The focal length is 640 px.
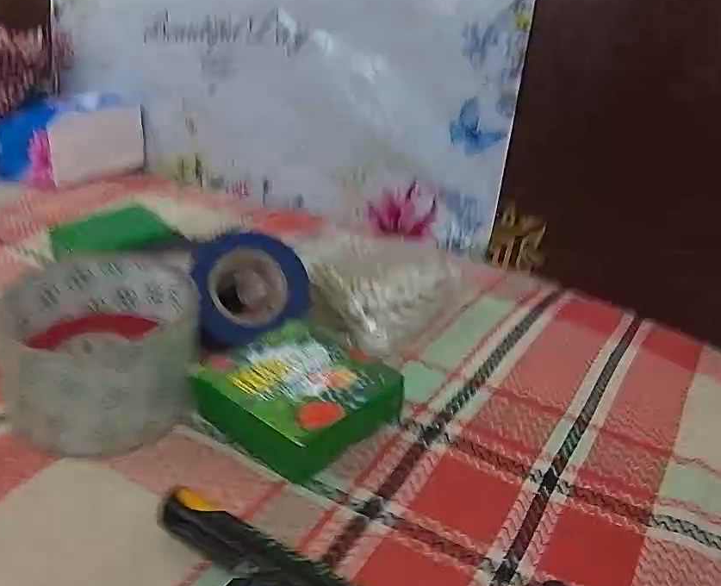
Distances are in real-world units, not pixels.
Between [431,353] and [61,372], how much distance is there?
0.17 metres

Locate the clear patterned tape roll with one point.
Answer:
(95,370)

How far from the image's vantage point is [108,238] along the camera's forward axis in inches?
13.60

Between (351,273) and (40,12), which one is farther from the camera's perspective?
(40,12)

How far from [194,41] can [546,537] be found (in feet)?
1.47

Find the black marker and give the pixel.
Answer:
[306, 577]

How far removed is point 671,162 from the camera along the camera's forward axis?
0.33m

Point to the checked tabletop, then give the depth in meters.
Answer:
(564, 457), 0.238 meters

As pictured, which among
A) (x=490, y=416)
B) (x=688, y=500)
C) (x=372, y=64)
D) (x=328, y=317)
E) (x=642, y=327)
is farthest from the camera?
(x=372, y=64)

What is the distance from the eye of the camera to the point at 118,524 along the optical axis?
0.632 feet

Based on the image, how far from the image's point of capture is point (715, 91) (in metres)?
0.31

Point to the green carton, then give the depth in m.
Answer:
(297,396), 0.234 m

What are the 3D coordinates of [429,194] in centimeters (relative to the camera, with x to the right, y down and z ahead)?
(4.5, -6.7, 42.2)

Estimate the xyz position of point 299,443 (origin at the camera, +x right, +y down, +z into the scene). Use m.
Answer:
(-0.021, 0.050, 0.212)

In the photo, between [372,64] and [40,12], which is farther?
[40,12]

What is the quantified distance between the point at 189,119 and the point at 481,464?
1.296ft

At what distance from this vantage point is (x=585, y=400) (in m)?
0.27

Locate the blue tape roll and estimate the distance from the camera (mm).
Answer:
(251, 284), 289 mm

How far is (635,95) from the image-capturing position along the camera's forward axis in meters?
0.33

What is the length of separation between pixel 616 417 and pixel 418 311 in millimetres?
102

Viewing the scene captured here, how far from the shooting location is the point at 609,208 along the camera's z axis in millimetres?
360

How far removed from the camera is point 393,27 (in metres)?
0.40
